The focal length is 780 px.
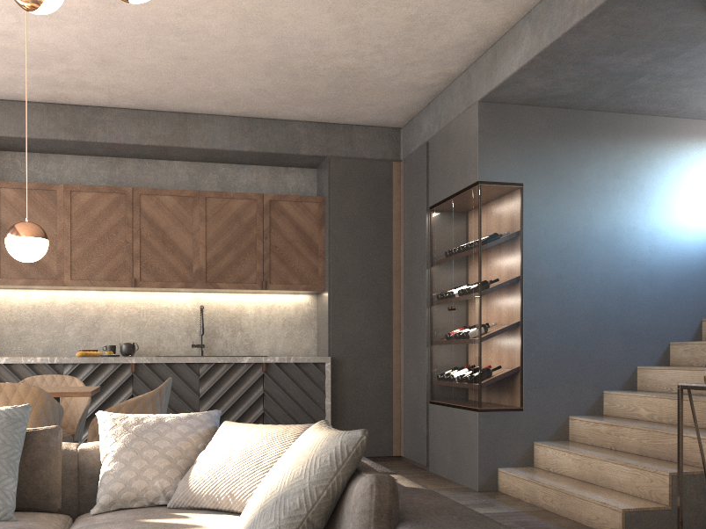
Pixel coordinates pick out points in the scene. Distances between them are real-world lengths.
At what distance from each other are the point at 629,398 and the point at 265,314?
11.2 feet

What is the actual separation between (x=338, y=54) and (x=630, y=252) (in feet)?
8.42

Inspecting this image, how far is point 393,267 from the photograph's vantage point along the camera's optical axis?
23.5 ft

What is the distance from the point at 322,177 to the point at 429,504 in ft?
18.4

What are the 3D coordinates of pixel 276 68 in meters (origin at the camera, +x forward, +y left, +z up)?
(5.85, 0.56, 1.41)

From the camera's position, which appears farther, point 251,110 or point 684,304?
point 251,110

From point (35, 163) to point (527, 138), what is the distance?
4.23 meters

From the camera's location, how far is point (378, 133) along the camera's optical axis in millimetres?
7280

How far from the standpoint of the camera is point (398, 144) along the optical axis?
7.32 m

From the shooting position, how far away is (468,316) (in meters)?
5.68

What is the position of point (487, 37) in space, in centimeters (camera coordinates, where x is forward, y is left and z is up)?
(533, -88, 148)

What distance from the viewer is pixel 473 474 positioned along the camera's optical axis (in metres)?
5.43

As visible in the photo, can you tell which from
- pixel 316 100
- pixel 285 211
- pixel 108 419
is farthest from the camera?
pixel 285 211

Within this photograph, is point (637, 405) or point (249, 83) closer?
point (637, 405)

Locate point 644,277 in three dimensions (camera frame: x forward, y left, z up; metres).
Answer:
(5.84, -2.17, -0.10)

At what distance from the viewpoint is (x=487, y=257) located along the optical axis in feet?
18.2

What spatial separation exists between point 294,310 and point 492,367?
8.15 ft

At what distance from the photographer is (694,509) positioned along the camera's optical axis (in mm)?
4056

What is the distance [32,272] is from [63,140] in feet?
3.72

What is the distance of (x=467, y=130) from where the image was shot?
5.82m

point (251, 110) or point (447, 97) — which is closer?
point (447, 97)

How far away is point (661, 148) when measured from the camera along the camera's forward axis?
5997 mm

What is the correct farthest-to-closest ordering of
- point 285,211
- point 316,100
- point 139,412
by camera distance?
point 285,211
point 316,100
point 139,412
